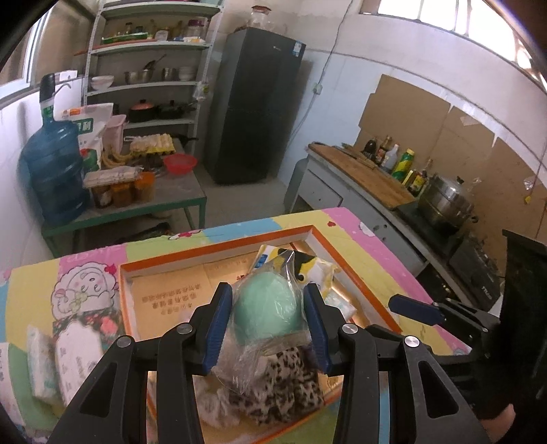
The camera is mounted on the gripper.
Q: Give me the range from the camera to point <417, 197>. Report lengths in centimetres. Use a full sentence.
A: Point <417, 197> has a depth from the camera of 101 centimetres.
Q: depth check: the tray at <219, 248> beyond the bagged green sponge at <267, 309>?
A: yes
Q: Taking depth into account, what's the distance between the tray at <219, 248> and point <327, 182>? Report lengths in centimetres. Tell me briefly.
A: Straight-line distance, the tray at <219, 248> to point <327, 182>: 91 centimetres.
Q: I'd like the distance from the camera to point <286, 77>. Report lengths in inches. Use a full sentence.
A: The camera sees point <286, 77> at a depth of 56 inches.
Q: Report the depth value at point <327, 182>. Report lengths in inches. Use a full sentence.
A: Point <327, 182> sits 42 inches from the camera.
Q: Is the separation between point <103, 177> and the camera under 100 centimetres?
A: yes
